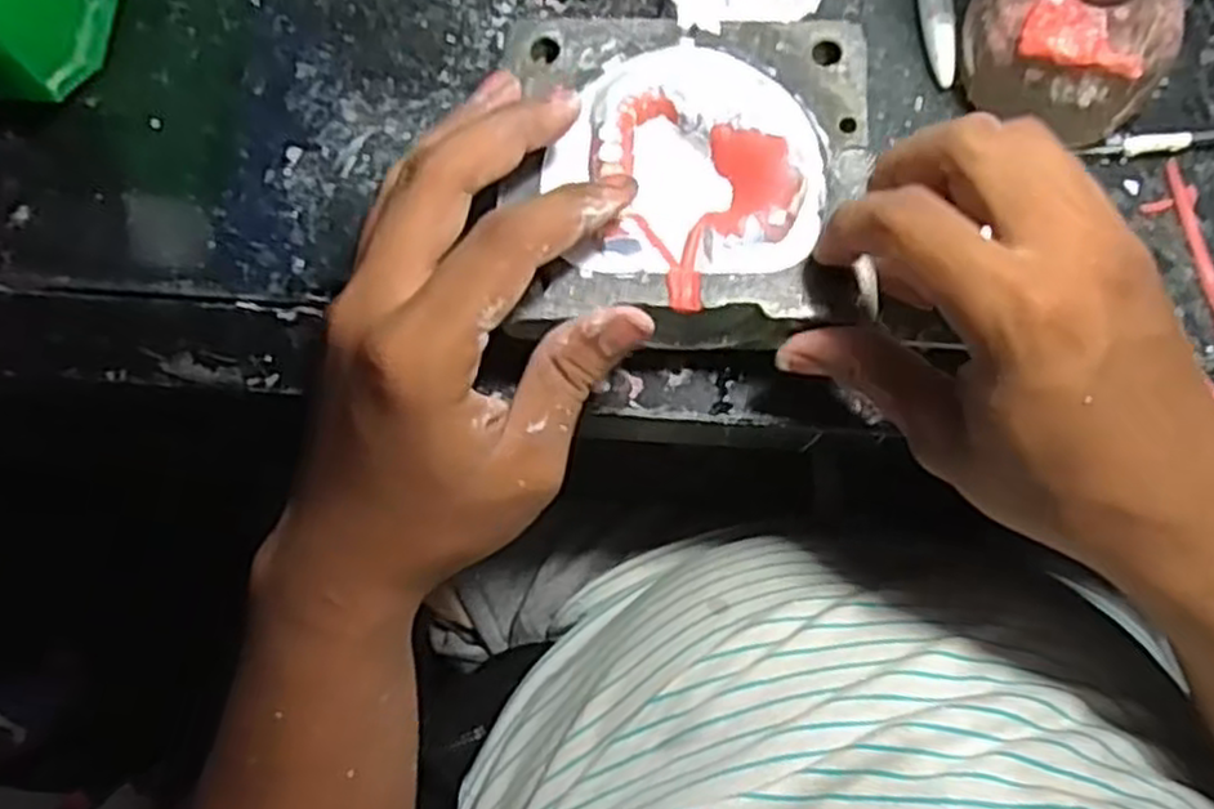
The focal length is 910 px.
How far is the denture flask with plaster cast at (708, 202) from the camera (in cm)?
31.8
